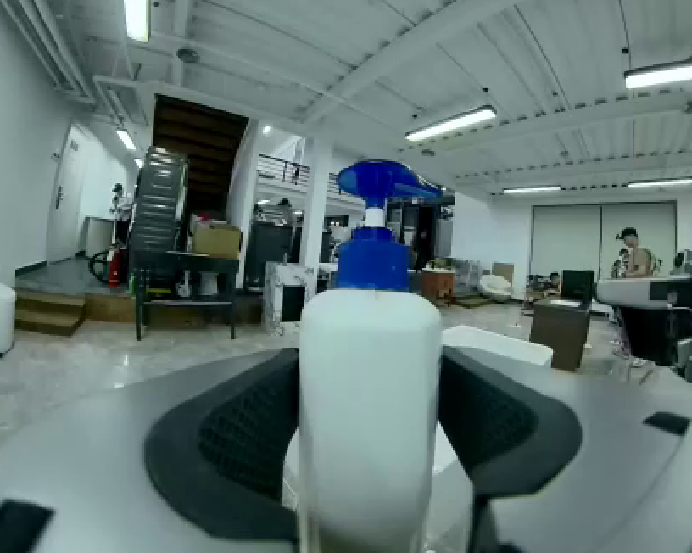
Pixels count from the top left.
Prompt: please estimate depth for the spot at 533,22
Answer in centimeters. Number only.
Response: 99.9

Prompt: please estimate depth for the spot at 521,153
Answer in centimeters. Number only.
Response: 335.0

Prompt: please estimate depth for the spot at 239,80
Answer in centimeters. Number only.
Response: 243.2

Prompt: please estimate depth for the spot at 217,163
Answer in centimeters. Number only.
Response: 383.7

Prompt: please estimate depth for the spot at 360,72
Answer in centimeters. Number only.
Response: 200.7

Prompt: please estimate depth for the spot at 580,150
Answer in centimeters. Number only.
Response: 268.6

